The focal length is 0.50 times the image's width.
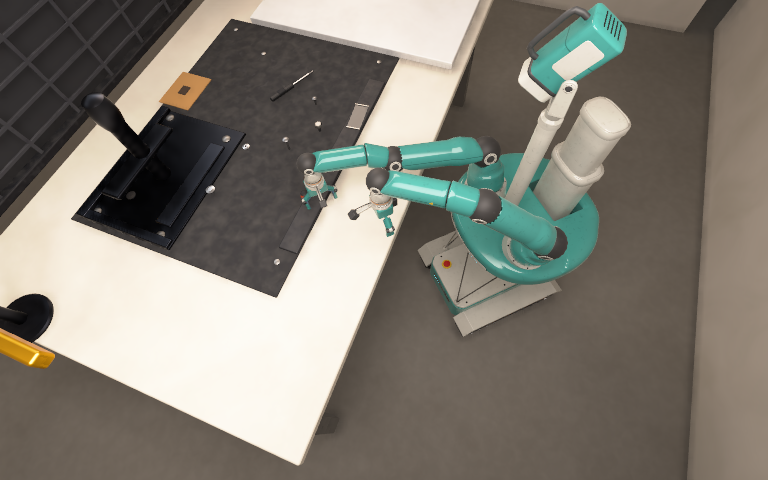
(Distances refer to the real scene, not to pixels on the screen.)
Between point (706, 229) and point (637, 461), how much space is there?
128.0 centimetres

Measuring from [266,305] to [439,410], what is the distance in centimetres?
100.8

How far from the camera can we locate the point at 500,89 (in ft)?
8.835

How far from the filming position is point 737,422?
1.531 metres

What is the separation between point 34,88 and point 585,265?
2.668m

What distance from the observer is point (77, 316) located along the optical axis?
4.526 ft

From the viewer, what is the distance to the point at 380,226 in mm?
1475

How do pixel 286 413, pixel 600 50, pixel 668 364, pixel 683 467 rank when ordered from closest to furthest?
pixel 600 50, pixel 286 413, pixel 683 467, pixel 668 364

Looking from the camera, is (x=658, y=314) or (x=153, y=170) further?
(x=658, y=314)

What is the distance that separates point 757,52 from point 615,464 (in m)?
2.355

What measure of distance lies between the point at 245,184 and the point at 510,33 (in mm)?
2399

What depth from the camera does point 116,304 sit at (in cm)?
139.2

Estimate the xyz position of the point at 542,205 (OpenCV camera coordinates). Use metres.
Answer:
(0.598, -0.130, 1.487)

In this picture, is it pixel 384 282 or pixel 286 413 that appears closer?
pixel 286 413

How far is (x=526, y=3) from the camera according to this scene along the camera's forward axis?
305.9cm

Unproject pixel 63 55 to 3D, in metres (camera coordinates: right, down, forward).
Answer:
(-1.352, -0.778, 1.663)

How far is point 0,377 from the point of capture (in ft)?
6.617

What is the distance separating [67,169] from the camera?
5.447 feet

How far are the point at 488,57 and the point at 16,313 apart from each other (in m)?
2.937

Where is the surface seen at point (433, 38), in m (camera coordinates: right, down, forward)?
(0.231, -0.940, 1.839)

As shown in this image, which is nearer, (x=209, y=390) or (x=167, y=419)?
(x=209, y=390)

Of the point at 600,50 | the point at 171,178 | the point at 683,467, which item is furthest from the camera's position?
the point at 683,467

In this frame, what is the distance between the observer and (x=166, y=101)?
1.782 metres
